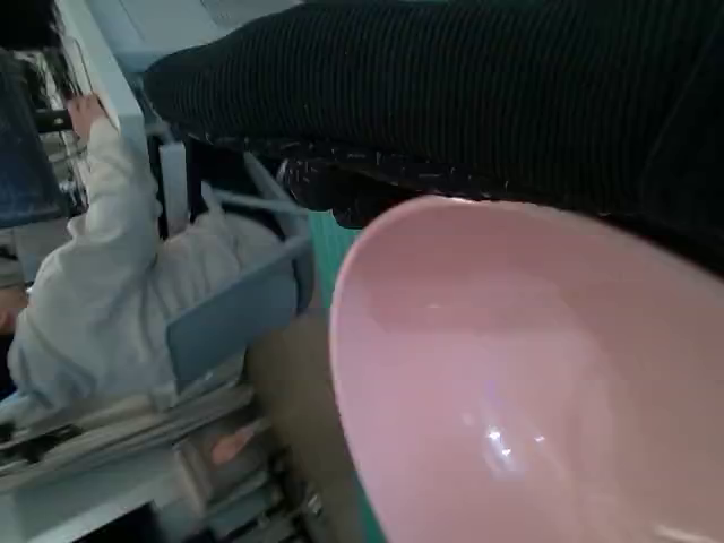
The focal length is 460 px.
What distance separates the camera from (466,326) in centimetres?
15.5

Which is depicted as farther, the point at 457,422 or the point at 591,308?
the point at 457,422

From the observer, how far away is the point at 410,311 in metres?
0.148

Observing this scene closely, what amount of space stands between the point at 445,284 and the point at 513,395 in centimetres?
6.3

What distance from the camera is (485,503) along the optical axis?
0.169 m

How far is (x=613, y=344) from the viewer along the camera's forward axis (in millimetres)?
129

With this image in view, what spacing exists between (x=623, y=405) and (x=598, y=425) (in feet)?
0.049

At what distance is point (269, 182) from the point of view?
3.692ft

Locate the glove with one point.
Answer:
(475, 101)

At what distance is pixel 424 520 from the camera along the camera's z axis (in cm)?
16.8

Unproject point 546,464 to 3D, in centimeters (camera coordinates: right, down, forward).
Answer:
(6.8, 7.1, 16.5)

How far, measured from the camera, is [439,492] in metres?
0.172

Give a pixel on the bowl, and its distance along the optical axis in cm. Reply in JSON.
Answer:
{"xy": [508, 386], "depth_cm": 17.0}

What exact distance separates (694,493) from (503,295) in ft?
0.230

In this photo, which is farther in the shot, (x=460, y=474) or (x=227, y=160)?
(x=227, y=160)

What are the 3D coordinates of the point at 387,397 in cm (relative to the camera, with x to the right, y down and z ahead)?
(1.0, 4.7, 16.6)

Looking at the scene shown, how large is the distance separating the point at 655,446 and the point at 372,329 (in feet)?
0.289

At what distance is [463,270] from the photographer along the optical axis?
0.423 ft
